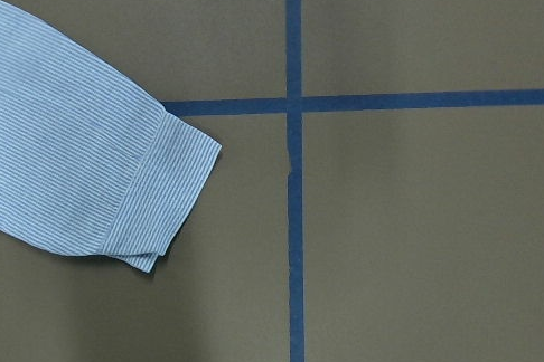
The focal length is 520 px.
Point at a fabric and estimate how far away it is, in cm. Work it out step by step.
Position in the image: (11, 133)
Opposite edges: (1, 230), (59, 33)
Size in pixels = √((59 − 1)² + (230 − 33)²) = 205 px
Actual size ≈ 13.9 cm
Depth = focal length × actual size ÷ size in pixels = 520 × 13.9 ÷ 205 = 35.3 cm
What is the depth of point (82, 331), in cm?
36.1
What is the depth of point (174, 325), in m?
0.36
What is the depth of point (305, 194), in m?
0.35
